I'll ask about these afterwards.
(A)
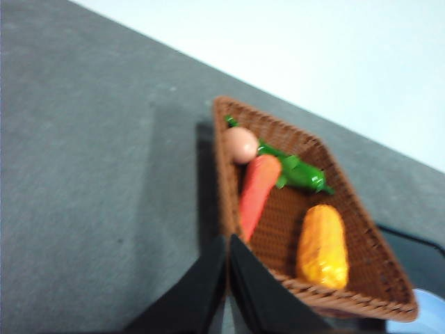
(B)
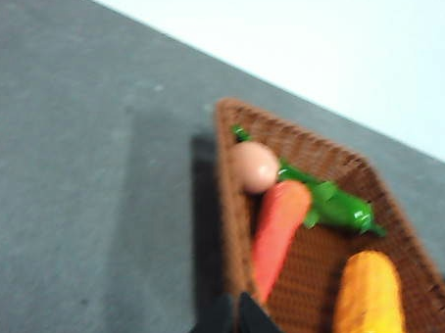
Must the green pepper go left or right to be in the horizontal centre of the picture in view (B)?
Left

